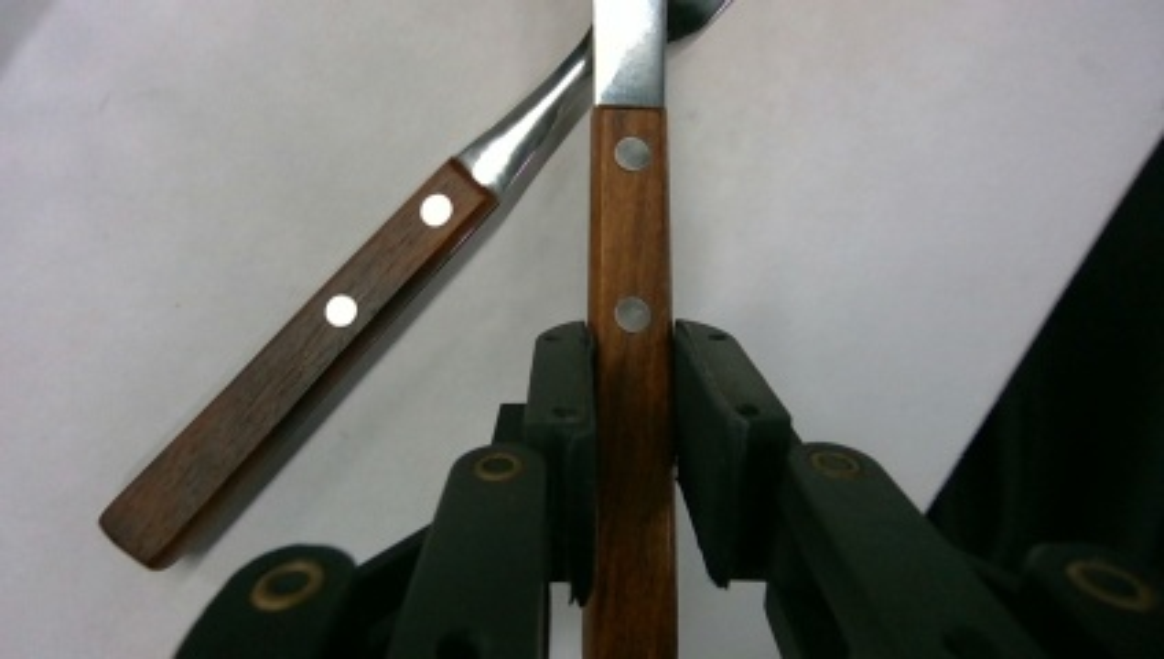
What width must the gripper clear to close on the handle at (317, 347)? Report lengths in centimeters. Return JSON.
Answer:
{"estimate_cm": 1.4}
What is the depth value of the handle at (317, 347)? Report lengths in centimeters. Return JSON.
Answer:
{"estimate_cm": 11.6}
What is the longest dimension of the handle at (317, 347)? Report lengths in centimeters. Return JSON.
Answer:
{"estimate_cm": 9.7}
